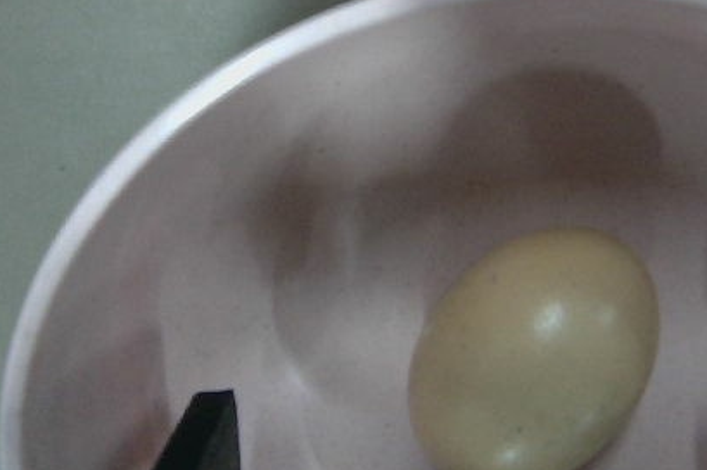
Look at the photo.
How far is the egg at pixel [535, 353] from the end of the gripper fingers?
22 millimeters
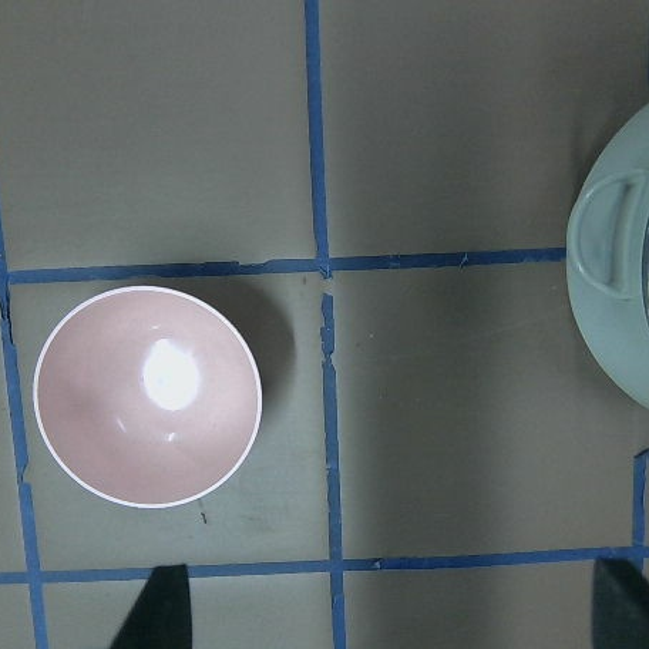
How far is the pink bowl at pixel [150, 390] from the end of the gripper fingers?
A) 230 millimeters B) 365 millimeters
B)
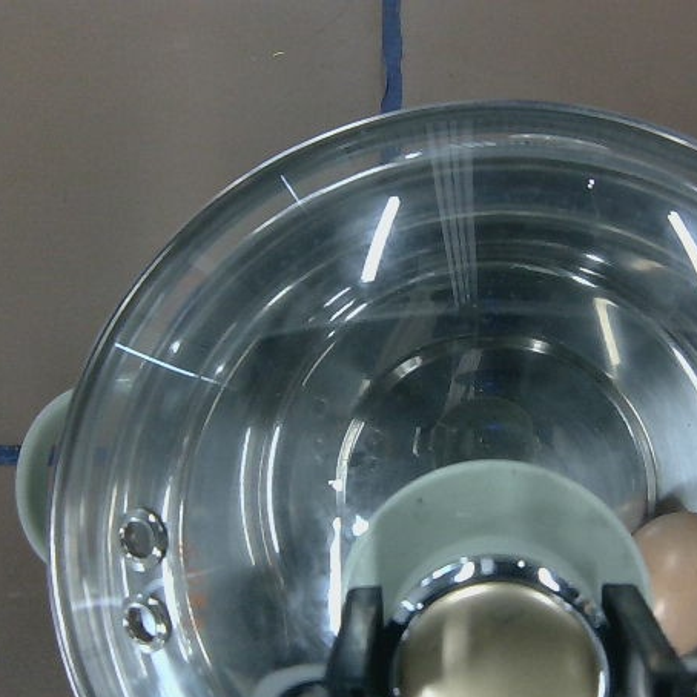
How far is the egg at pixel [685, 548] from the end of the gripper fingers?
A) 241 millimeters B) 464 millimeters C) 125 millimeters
C)
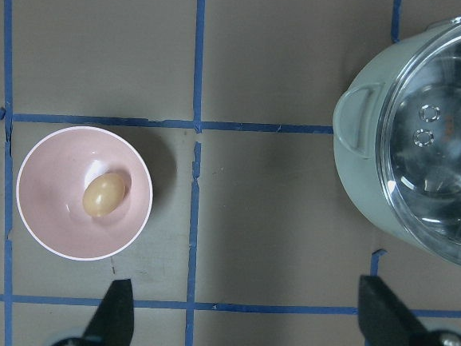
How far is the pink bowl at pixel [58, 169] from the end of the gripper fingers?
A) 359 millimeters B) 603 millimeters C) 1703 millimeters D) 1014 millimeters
A)
